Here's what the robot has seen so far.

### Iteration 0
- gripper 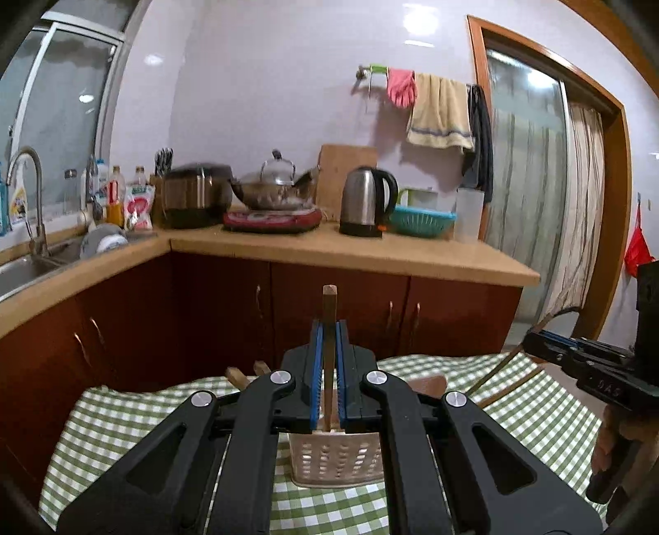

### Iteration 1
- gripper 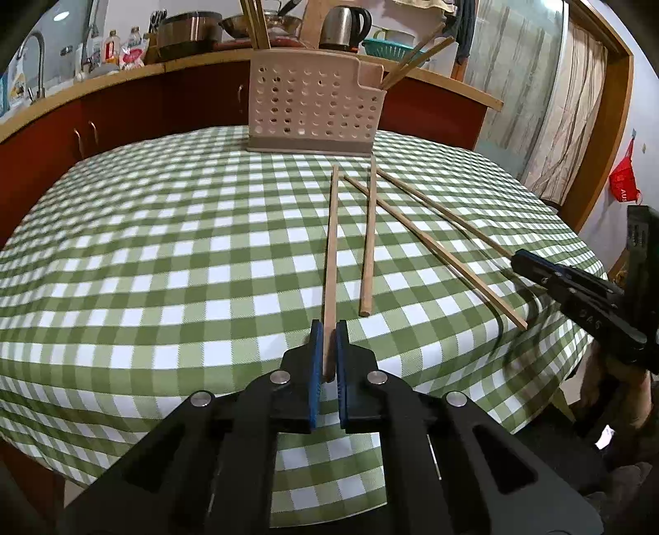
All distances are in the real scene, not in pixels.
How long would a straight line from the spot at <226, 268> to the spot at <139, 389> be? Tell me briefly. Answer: Around 0.095 metres.
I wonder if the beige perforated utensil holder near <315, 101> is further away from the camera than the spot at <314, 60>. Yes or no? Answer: yes
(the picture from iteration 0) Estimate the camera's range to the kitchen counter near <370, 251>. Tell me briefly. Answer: About 0.647 metres from the camera.
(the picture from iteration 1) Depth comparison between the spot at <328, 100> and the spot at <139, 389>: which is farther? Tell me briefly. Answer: The spot at <328, 100>, it's more distant.
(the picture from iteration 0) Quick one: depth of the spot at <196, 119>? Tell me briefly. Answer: 1.105 metres from the camera.
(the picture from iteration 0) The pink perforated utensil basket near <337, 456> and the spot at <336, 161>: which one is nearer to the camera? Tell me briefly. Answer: That's the pink perforated utensil basket near <337, 456>.
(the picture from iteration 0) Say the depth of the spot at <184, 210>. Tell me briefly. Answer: The camera is 0.767 metres from the spot at <184, 210>.
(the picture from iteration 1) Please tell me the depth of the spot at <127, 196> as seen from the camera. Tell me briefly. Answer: The camera is 0.209 metres from the spot at <127, 196>.
